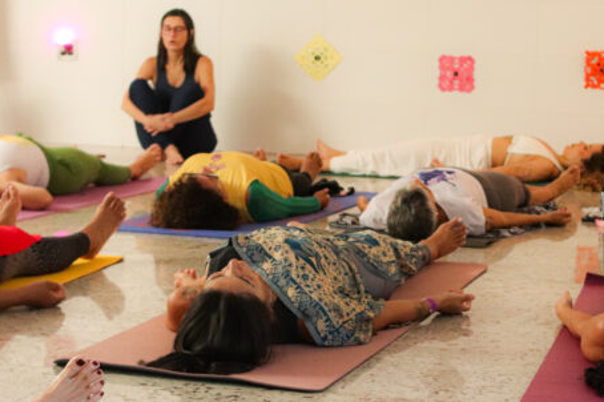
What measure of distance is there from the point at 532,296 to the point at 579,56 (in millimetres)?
4502

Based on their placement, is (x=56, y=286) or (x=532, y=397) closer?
(x=532, y=397)

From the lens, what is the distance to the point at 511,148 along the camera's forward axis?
23.5ft

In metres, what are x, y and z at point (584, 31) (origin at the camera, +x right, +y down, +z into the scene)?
(2.13, -1.28, 8.05)

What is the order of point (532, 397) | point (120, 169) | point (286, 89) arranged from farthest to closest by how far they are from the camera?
point (286, 89) > point (120, 169) > point (532, 397)

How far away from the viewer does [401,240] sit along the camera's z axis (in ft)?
14.1

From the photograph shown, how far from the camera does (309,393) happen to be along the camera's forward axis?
2.83 meters

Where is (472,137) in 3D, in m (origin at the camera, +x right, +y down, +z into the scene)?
(1.17, -0.43, 7.33)

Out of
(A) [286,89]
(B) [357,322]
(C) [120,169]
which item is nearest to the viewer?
(B) [357,322]

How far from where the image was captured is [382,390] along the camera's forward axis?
9.44 feet

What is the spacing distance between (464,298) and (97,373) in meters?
1.59

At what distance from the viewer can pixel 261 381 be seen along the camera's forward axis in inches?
113

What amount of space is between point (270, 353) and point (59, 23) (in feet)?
21.6

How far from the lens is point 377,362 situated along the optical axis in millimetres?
3139

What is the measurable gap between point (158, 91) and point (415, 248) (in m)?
4.46

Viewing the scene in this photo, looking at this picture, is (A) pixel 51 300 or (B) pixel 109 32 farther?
(B) pixel 109 32

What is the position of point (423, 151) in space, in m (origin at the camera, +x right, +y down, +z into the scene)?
(0.85, -0.35, 7.45)

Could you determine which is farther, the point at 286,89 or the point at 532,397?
the point at 286,89

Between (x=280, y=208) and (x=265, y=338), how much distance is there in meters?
2.57

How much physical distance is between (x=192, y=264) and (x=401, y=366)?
1565 mm

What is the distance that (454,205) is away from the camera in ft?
16.4

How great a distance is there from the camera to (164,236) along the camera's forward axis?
5.14 m

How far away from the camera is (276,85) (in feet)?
28.5
